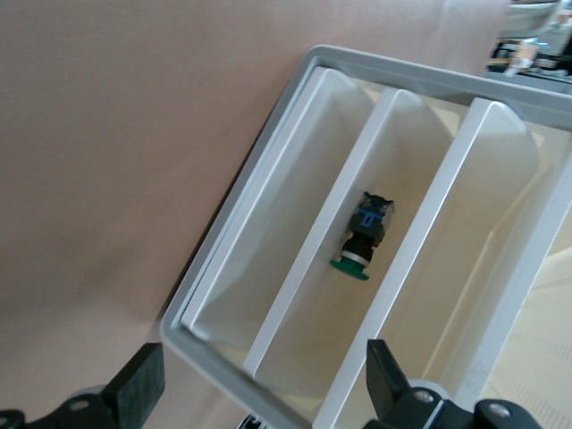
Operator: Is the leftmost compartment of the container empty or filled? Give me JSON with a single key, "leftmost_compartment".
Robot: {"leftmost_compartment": "empty"}
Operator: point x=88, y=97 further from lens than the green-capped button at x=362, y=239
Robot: No.
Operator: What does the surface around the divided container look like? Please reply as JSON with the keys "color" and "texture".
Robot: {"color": "pinkish beige", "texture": "smooth"}
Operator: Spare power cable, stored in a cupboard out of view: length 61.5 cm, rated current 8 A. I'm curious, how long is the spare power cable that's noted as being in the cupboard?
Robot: The spare power cable is noted as being 61.5 cm long.
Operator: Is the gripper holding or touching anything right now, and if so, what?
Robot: The gripper isn't holding or touching anything.
